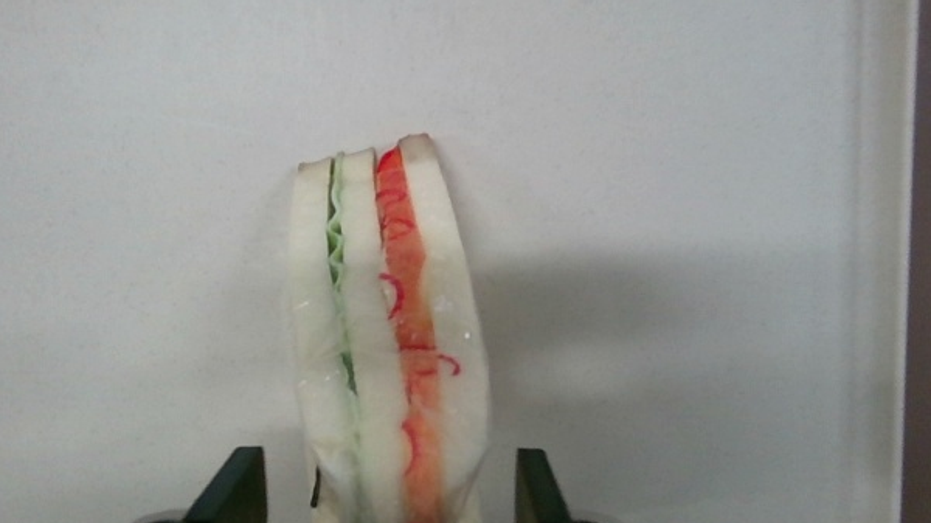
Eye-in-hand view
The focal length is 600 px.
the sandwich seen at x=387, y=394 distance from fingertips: 3.1cm.
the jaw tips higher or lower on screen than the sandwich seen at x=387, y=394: Lower.
